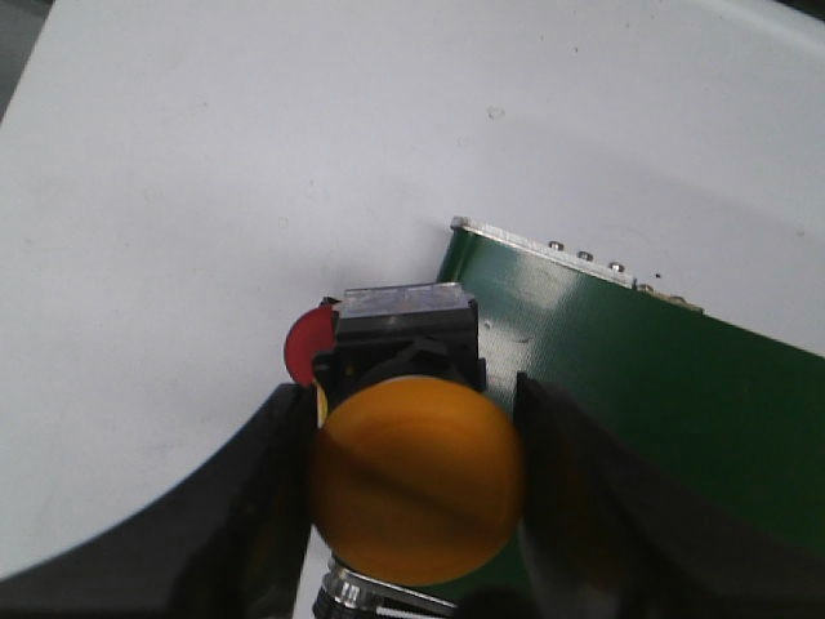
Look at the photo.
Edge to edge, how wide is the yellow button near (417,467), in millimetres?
Roughly 36 mm.
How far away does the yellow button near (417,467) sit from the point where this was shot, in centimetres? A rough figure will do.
Roughly 10 cm.
